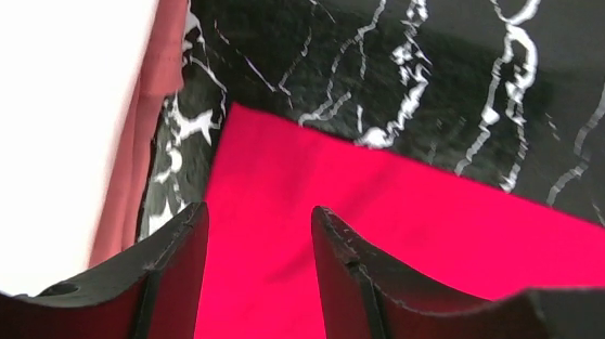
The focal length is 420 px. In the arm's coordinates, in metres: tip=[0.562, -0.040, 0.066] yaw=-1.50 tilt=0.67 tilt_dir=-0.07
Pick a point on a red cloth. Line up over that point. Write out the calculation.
Red cloth: pixel (491, 243)
Spot straight below the gripper: (249, 180)
Offset right in the image: about 0.124 m
Offset up in the image: about -0.034 m
Image right, in the arm's axes = (cos(yaw), sin(yaw)) = (cos(-1.50), sin(-1.50)) = (0.071, -0.997)
Image up, in the arm's axes = (-sin(yaw), cos(yaw)) = (0.997, 0.071)
Move = offset right * image right + offset up * image up = 0.124 * (0.071, -0.997) + (-0.034) * (0.997, 0.071) = (-0.025, -0.126) m
Target = tip + move = (0.562, -0.040) + (-0.025, -0.126) = (0.537, -0.166) m
Length of the move = sqrt((-0.025)^2 + (-0.126)^2) = 0.128 m
Lined up before the move (within 0.02 m)? 0.128 >= 0.02, so no
